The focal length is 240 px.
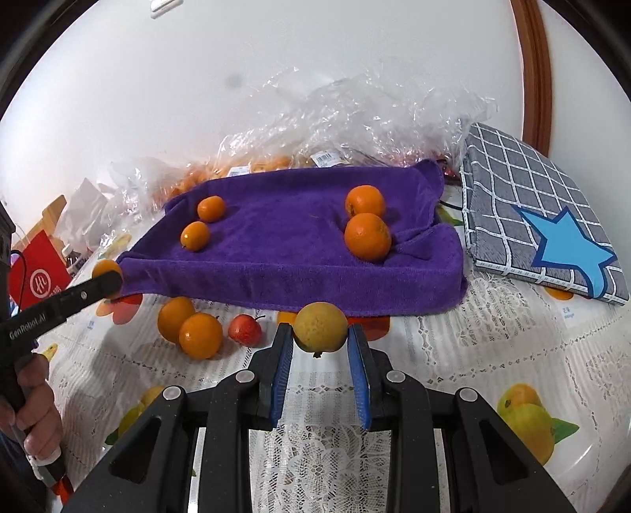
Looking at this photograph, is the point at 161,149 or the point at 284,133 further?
the point at 161,149

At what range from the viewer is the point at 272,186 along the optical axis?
33.2 cm

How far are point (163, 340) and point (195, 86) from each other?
515 mm

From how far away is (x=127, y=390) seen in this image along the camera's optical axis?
130mm

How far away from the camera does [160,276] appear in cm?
19.7

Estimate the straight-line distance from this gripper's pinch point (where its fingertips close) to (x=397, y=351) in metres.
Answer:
0.054

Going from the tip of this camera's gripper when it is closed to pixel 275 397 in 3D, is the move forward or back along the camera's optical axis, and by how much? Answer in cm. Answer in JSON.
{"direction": "back", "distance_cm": 5.8}

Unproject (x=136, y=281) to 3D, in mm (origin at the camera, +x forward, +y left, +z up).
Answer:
(210, 201, -15)

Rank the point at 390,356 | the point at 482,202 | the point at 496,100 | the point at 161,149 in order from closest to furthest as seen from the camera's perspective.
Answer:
the point at 390,356 < the point at 482,202 < the point at 496,100 < the point at 161,149

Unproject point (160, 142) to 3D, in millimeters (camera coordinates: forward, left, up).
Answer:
(444, 393, 311)

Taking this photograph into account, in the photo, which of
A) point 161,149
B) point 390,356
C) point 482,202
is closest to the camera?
point 390,356

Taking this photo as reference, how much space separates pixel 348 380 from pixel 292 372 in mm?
36

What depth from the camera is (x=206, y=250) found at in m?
0.254

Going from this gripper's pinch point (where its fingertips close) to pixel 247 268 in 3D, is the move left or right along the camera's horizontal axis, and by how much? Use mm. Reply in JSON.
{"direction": "left", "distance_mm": 53}

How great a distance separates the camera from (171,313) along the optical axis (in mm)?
158

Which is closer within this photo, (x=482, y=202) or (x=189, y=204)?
(x=482, y=202)

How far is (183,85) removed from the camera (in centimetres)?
35.9

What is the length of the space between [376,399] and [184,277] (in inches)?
7.26

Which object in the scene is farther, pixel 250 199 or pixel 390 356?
pixel 250 199

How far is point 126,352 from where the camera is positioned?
0.159 meters

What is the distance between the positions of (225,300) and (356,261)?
11.4cm

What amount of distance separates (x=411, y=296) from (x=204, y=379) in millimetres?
152

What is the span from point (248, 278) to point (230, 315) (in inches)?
1.55

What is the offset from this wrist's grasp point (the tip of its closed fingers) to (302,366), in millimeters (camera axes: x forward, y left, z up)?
(17, 12, -26)

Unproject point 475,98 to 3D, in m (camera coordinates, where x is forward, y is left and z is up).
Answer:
(0.257, -0.248, 0.272)

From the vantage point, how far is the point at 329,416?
0.389 ft

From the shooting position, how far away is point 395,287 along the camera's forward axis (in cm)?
15.1
